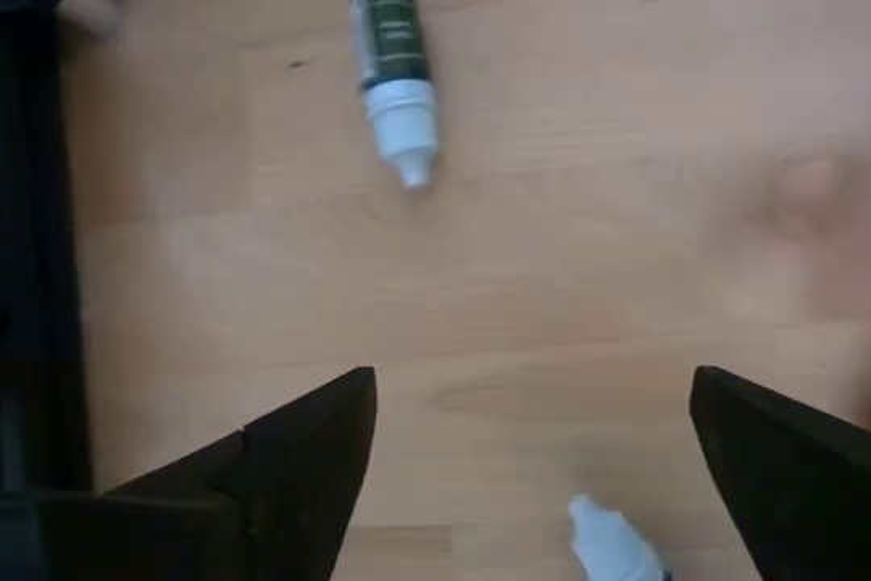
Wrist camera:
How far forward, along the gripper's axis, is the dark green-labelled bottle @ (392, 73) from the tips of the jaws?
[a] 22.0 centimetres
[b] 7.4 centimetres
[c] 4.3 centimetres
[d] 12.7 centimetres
c

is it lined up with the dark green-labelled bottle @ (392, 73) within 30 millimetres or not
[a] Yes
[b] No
b

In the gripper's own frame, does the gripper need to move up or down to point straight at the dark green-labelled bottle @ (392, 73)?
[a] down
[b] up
b

